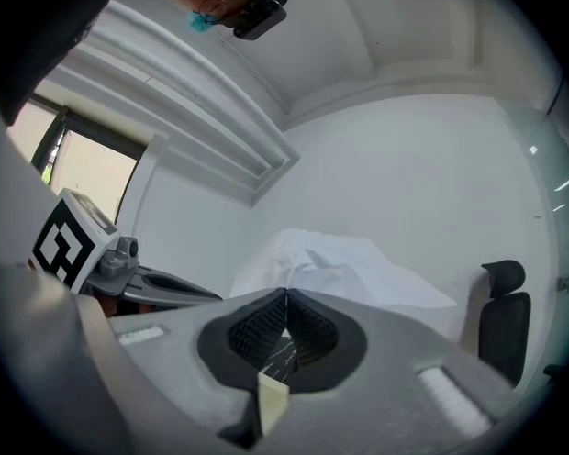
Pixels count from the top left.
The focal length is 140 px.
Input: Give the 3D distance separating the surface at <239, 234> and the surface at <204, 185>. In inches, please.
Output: About 22.1in, straight-line.
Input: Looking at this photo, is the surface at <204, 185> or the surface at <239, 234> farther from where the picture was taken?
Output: The surface at <239, 234> sits farther back.
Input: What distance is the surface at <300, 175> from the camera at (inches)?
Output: About 46.8in.
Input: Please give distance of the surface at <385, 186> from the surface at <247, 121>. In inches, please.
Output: ~45.9in
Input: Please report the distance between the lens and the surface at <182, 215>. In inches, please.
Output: 36.1in from the camera.
